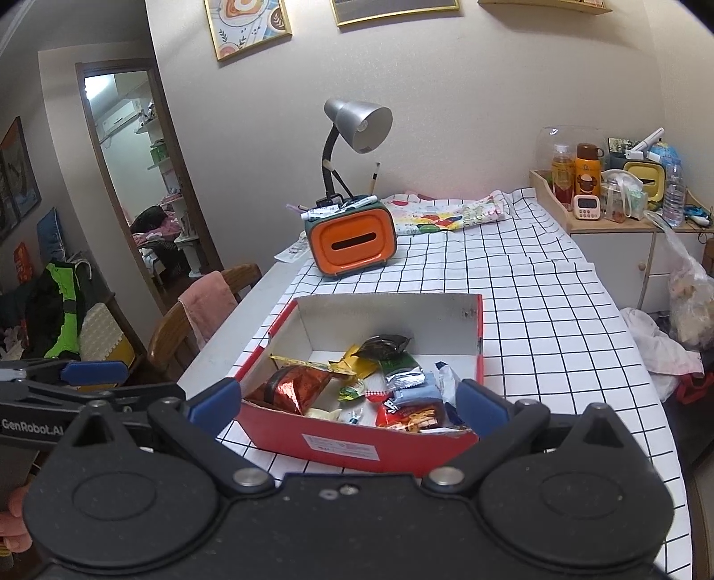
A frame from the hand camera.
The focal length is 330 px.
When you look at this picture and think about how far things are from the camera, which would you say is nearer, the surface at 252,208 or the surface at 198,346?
surface at 198,346
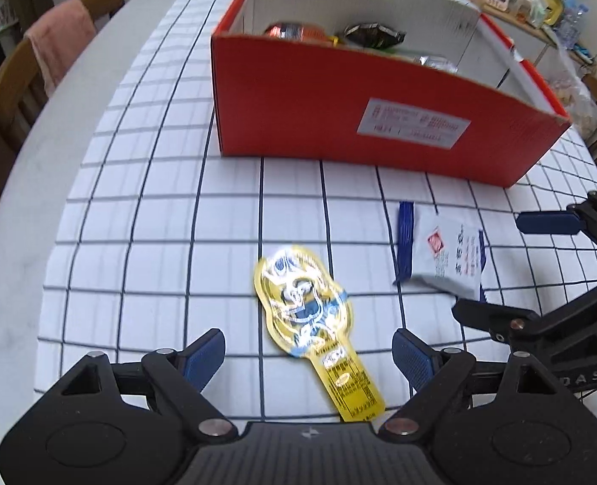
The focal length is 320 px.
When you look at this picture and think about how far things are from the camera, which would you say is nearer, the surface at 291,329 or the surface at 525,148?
surface at 291,329
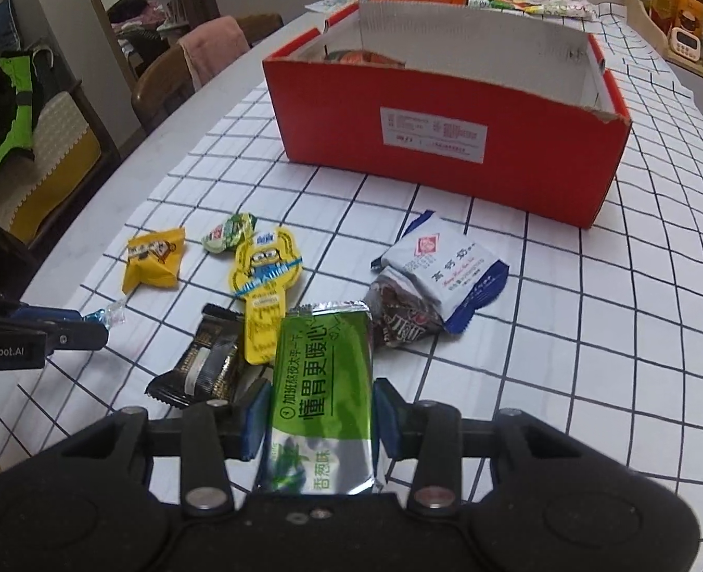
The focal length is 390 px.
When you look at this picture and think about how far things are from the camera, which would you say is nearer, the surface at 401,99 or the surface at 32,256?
surface at 401,99
